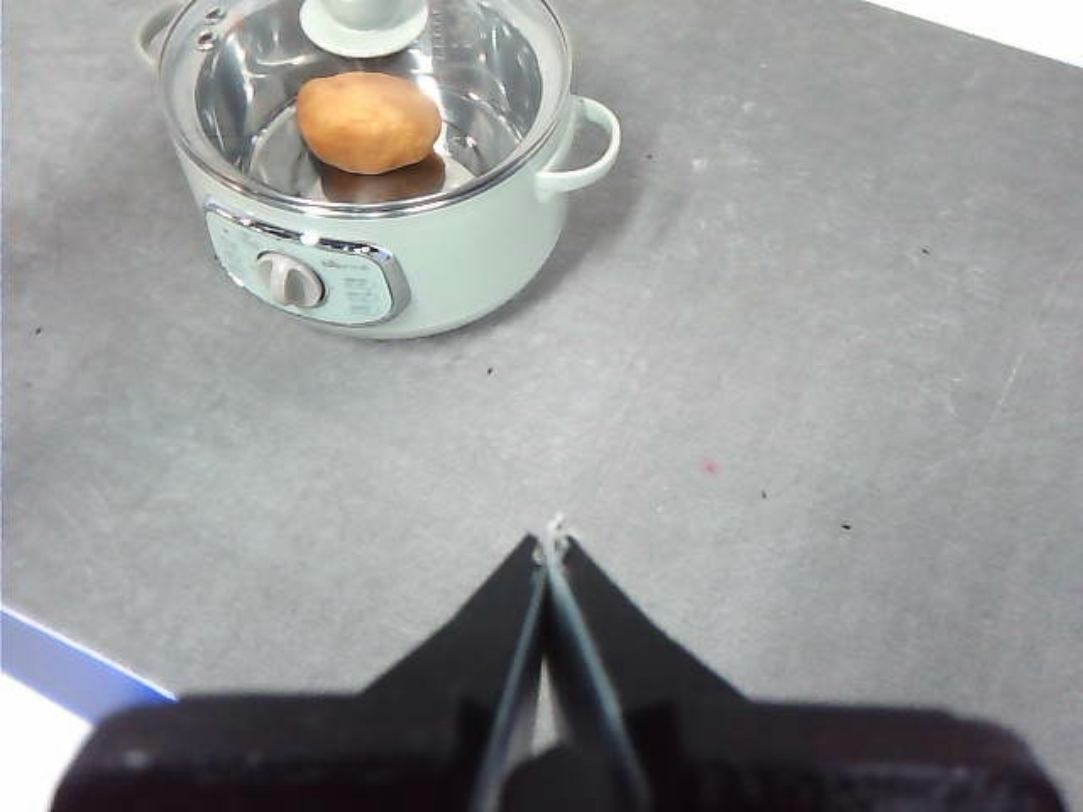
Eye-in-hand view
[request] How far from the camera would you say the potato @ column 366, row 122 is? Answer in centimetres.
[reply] 48.2 cm.
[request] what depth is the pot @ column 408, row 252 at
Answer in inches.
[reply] 16.8 in.
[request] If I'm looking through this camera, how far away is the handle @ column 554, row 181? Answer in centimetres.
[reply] 44.5 cm.
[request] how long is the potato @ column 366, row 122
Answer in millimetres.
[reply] 90 mm.
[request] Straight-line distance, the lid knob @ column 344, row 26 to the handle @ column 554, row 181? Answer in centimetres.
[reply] 18.2 cm.
